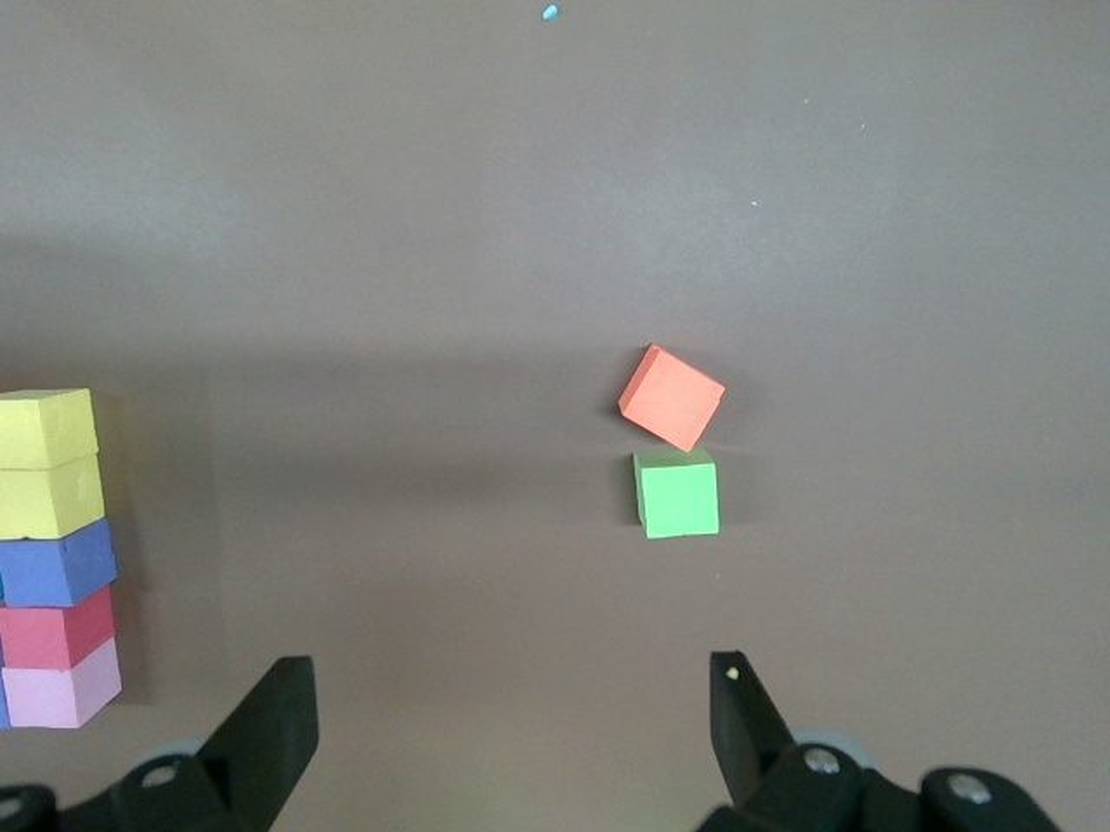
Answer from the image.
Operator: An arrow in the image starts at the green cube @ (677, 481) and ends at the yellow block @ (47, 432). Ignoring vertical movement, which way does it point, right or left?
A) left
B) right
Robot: A) left
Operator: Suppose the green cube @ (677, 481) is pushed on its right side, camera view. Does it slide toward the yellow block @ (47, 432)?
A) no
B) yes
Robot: B) yes
